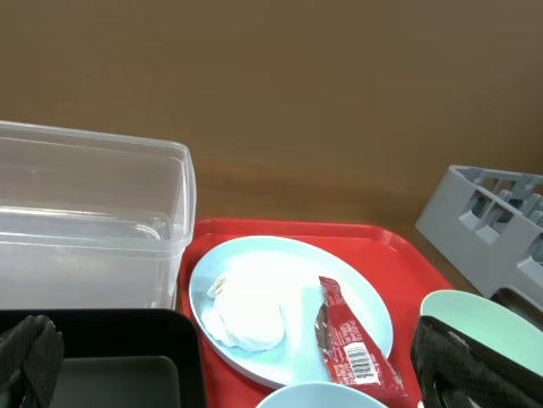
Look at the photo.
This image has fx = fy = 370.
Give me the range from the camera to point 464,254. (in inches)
19.1 inches
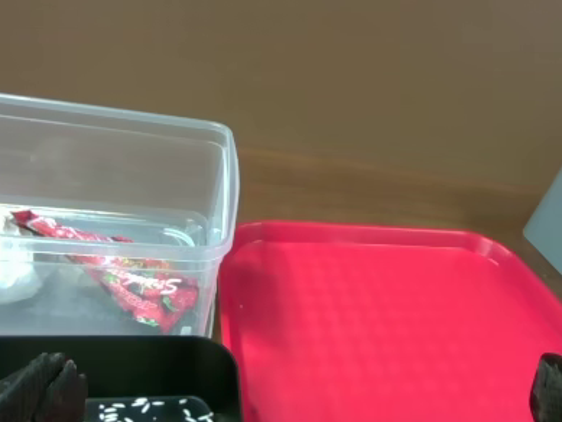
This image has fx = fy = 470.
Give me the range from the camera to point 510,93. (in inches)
23.3 inches
